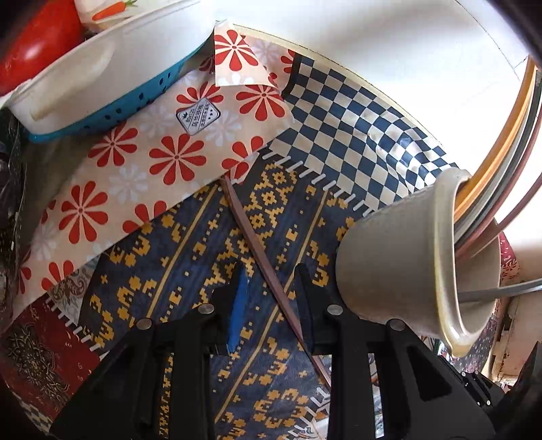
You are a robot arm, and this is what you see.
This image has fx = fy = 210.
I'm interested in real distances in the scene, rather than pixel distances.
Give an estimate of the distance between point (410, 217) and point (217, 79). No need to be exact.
Around 13 centimetres, point to point.

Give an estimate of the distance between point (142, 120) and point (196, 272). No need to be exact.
Around 12 centimetres, point to point.

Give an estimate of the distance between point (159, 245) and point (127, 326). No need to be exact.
Around 6 centimetres, point to point.

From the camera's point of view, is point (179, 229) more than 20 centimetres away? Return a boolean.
false

